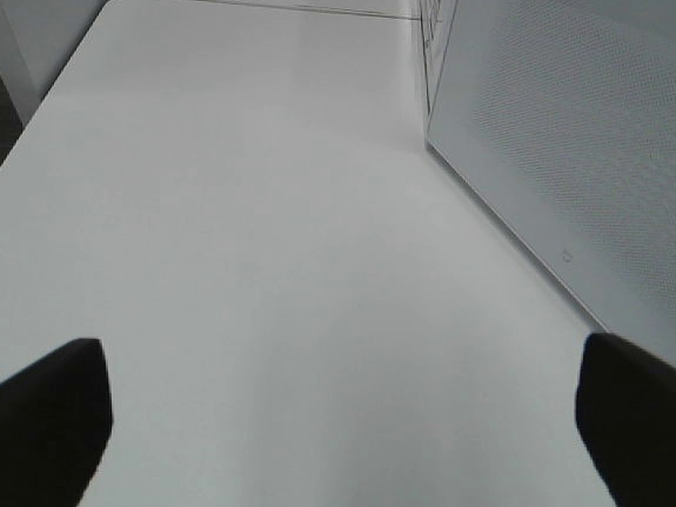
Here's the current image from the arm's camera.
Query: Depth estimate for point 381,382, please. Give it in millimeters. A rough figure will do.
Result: approx. 385 mm
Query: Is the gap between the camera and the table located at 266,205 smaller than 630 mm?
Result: yep
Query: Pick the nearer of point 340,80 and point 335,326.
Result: point 335,326
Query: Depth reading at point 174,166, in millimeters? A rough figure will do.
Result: approx. 516 mm
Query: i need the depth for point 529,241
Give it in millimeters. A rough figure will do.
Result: approx. 463 mm
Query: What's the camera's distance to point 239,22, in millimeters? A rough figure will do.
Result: approx. 691 mm
